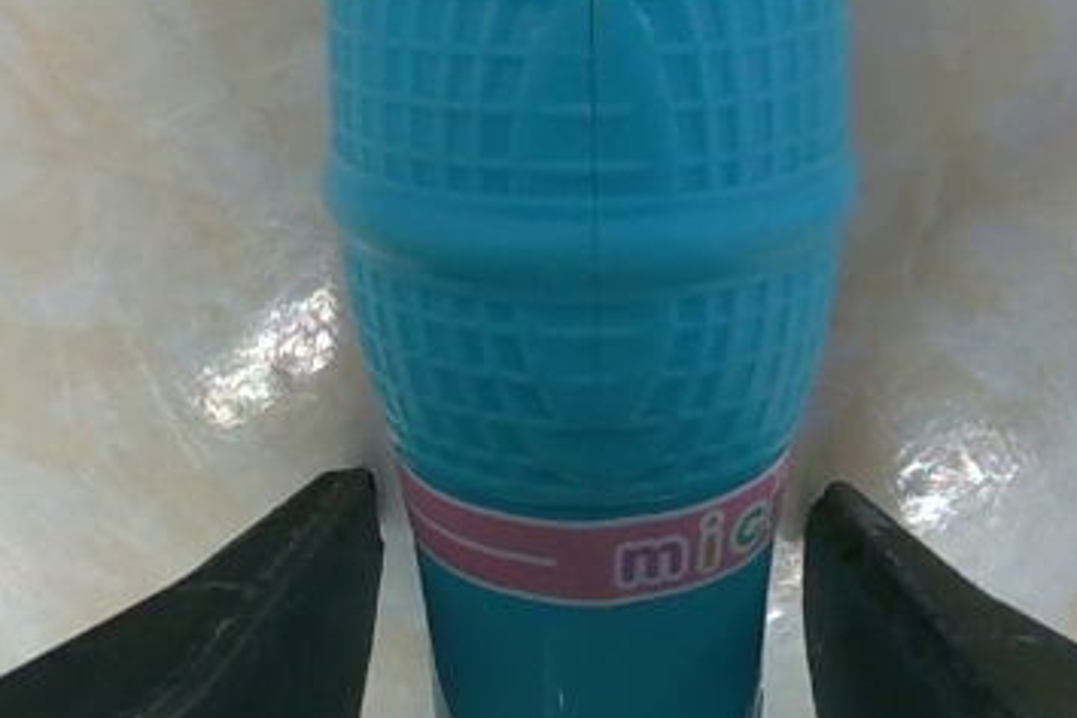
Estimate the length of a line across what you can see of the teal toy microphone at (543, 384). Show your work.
Real span ≈ 3.7 cm
Edge pixels: (378, 384), (810, 384)
Span in the image = 810 - 378 = 432 px
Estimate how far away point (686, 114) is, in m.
0.10
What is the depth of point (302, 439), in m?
0.15
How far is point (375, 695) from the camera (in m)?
0.16
